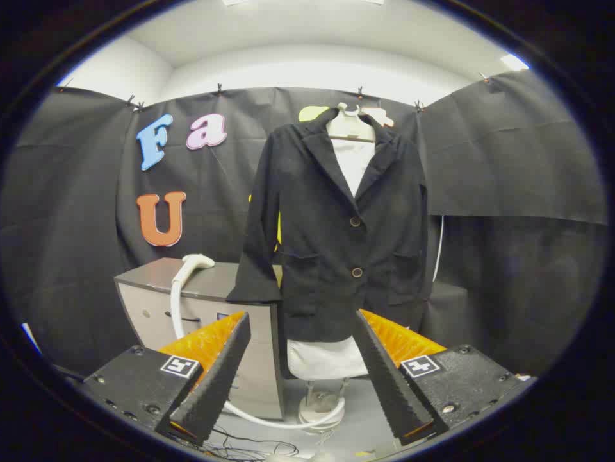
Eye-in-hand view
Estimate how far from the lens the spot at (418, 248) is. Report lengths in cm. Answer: Approximately 44.6 cm.
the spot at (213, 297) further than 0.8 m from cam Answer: no
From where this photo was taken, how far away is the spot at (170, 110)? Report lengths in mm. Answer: It's 718 mm away.
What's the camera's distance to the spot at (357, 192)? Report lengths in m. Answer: The camera is 0.454 m from the spot at (357, 192).
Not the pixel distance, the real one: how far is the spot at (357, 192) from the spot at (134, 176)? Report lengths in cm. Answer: I'd say 106.3 cm.
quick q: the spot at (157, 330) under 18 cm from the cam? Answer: no
